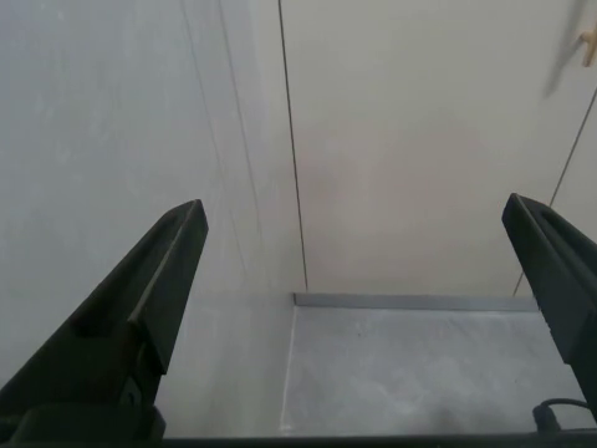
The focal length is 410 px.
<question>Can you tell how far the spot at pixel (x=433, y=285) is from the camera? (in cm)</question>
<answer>The spot at pixel (x=433, y=285) lies at roughly 75.1 centimeters from the camera.</answer>
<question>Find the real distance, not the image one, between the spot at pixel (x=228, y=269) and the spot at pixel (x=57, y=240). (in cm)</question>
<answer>The direct distance between the spot at pixel (x=228, y=269) and the spot at pixel (x=57, y=240) works out to 23.0 centimeters.</answer>
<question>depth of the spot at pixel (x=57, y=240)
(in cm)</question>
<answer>The range from the camera to the spot at pixel (x=57, y=240) is 18.0 centimeters.</answer>
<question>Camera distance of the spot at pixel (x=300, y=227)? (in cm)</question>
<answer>In camera coordinates, the spot at pixel (x=300, y=227) has a depth of 67.7 centimeters.</answer>
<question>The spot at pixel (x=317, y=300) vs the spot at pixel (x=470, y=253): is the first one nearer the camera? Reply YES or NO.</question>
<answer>NO</answer>
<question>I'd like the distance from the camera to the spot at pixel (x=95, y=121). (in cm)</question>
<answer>From the viewpoint of this photo, the spot at pixel (x=95, y=121) is 19.7 centimeters away.</answer>
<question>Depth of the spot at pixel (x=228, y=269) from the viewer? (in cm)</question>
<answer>The distance between the lens and the spot at pixel (x=228, y=269) is 40.4 centimeters.</answer>
